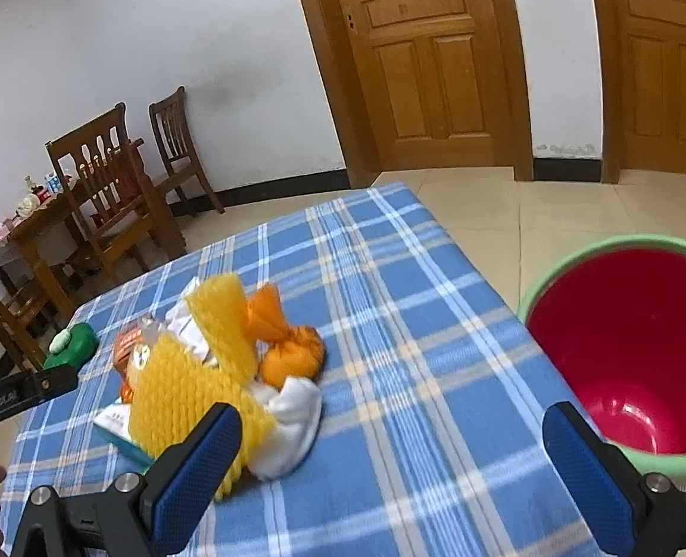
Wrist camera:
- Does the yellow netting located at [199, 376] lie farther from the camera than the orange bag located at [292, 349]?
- no
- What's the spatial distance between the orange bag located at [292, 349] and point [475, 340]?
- 12.0 cm
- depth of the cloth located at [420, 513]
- 14.8 cm
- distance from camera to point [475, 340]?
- 22.6 cm
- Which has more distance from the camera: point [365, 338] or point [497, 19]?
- point [497, 19]
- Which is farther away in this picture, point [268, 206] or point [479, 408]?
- point [268, 206]
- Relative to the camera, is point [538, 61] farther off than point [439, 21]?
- no
